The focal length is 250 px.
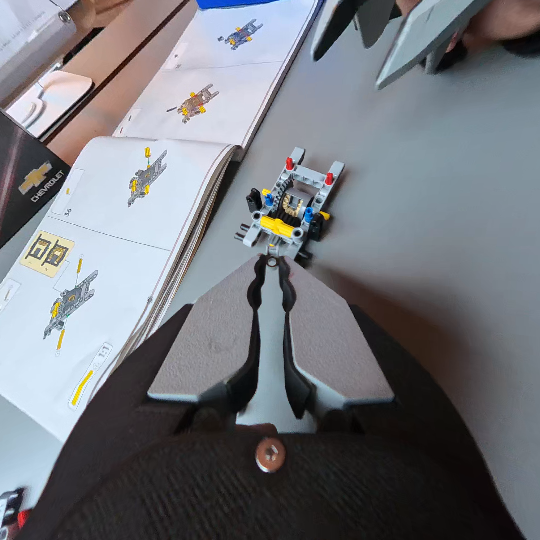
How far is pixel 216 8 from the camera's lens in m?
0.408

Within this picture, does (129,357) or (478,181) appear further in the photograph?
(478,181)

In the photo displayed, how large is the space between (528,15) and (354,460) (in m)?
0.283

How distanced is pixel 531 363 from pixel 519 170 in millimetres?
124

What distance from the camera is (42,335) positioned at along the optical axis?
210 millimetres

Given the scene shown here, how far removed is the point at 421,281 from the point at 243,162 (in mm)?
181

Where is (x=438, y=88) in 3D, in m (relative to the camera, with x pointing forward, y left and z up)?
(0.213, -0.141, 0.150)

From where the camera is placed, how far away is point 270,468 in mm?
49

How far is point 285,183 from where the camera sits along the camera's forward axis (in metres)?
0.178

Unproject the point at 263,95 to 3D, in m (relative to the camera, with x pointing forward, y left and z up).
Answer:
(0.267, 0.007, 0.179)

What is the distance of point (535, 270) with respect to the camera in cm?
13.7

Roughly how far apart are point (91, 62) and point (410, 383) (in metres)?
0.642

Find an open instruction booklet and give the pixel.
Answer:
(111, 240)

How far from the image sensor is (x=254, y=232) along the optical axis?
18.3 cm

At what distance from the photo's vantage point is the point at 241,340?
79mm

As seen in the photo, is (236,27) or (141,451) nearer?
(141,451)

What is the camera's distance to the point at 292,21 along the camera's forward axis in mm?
315

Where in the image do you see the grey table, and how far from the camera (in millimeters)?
[426,240], 161 millimeters

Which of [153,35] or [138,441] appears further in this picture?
[153,35]
